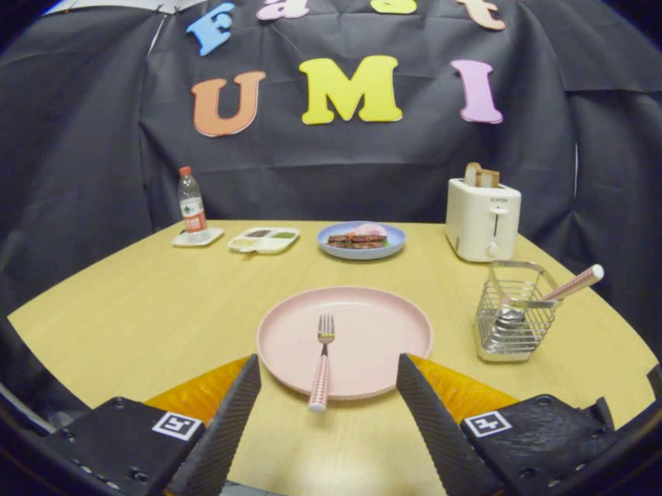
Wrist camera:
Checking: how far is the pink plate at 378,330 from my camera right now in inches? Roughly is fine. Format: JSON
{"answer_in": 13}

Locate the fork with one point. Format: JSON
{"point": [323, 359]}

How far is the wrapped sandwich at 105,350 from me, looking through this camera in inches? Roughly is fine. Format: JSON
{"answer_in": null}

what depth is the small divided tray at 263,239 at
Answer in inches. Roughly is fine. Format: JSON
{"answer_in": 25}

